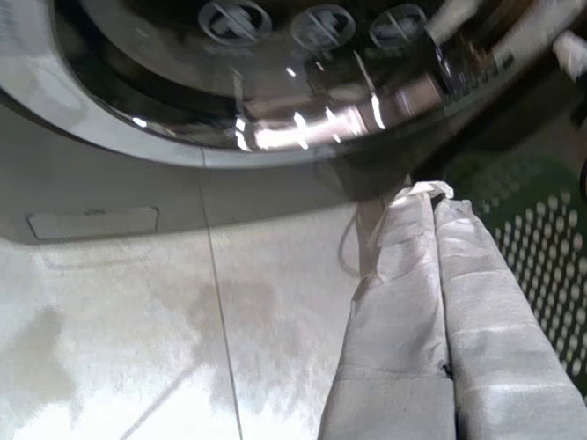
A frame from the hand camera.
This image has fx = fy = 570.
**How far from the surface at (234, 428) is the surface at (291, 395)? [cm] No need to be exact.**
11cm

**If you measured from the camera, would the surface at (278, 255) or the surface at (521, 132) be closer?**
the surface at (521, 132)

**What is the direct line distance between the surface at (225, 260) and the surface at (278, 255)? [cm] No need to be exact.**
9cm

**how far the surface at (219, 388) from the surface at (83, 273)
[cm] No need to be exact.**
28cm

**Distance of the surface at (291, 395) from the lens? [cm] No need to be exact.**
97cm

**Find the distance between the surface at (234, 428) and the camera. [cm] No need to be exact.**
92cm

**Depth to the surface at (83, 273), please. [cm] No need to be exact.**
96cm

